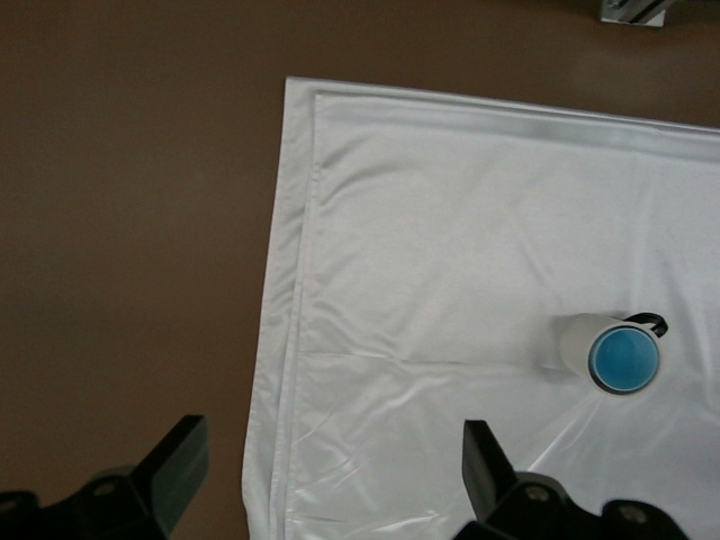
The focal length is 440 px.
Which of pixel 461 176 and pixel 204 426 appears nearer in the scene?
pixel 204 426

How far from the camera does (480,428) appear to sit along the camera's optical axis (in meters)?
0.140

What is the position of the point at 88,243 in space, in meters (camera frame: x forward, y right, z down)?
(0.609, -0.388, -0.044)

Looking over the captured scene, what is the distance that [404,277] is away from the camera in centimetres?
60.1

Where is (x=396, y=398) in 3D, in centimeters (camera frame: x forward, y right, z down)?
(61.4, 4.7, 17.5)

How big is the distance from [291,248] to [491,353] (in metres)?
0.313

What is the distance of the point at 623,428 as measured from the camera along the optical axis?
24.09 inches

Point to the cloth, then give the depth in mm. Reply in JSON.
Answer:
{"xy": [450, 225], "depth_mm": 594}

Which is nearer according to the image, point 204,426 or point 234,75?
point 204,426

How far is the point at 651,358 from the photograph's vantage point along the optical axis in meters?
0.520

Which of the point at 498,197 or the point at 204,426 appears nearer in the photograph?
the point at 204,426

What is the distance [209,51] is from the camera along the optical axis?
1.923ft

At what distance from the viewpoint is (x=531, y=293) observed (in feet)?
1.965

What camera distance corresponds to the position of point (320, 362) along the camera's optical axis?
612 mm

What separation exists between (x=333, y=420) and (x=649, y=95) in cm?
61.6

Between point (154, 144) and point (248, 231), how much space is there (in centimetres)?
17.5

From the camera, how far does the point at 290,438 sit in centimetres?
62.1

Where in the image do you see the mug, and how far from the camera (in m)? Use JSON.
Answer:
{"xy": [573, 343], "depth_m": 0.567}

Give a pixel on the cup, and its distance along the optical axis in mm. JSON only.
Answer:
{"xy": [623, 360], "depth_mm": 526}

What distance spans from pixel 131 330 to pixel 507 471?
24.51 inches
